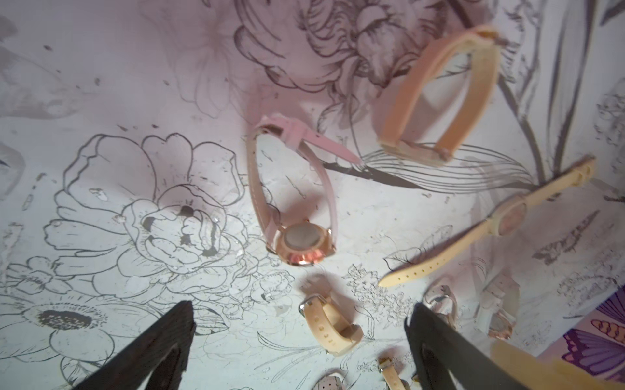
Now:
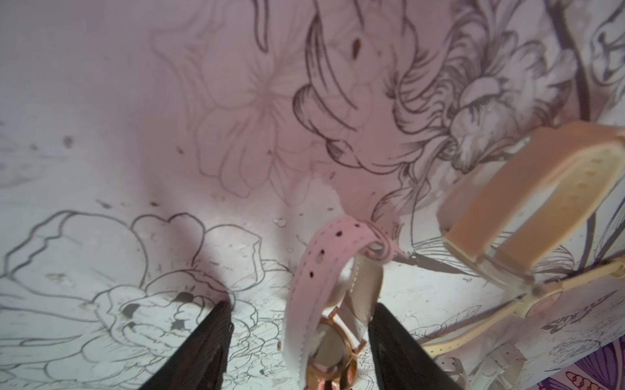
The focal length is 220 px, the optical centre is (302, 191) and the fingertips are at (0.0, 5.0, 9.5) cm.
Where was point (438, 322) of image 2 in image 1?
[415, 245]
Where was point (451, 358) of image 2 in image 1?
[440, 286]
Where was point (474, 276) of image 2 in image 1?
[432, 192]
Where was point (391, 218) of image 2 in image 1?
[335, 132]
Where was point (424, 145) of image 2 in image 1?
[341, 65]
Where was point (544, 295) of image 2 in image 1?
[507, 208]
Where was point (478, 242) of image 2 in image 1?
[394, 128]
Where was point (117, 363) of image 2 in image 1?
[144, 278]
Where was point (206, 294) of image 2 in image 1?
[202, 208]
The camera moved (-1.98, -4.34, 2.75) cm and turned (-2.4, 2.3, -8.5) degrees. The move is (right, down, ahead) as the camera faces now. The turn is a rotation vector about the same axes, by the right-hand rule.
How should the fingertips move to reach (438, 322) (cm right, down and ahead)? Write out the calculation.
In image 1: (415, 245)
Lens distortion: small
With the camera's turn undone = (415, 245) rotated by (2.4, -2.3, 8.5) degrees = (395, 249)
Parallax in y = 249 - 322 = -73 px
Pixels from centre = 249 - 191 = 58 px
Depth = (focal length * move down - pixels from centre * move ahead) / parallax = (220 * (-4.34) - 58 * 2.75) / (-73) = (-954.8 - 159.5) / (-73) = -1114.3 / (-73) = 15.3 cm
Right of the camera ~ 9.6 cm
Down from the camera ~ 8.6 cm
Offset = (right, down, depth) - fingertips = (9.6, 8.6, 15.3) - (0.0, 5.0, 9.5) = (9.6, 3.6, 5.8) cm
If I closed now, would that point be between the fingertips? no
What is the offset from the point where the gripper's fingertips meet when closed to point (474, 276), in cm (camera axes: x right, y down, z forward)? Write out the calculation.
In image 1: (432, 192)
Lens distortion: small
With the camera's turn undone = (432, 192) rotated by (2.4, -2.3, 8.5) degrees = (419, 201)
Parallax in y = 201 - 276 = -75 px
Pixels from centre = 201 - 191 = 10 px
Depth = (focal length * move down - pixels from centre * move ahead) / parallax = (220 * (-4.34) - 10 * 2.75) / (-75) = (-954.8 - 27.5) / (-75) = -982.3 / (-75) = 13.1 cm
Right of the camera ~ 10.3 cm
Down from the camera ~ 4.8 cm
Offset = (right, down, depth) - fingertips = (10.3, 4.8, 13.1) - (0.0, 5.0, 9.5) = (10.3, -0.2, 3.6) cm
If I closed now, would that point be between the fingertips? no
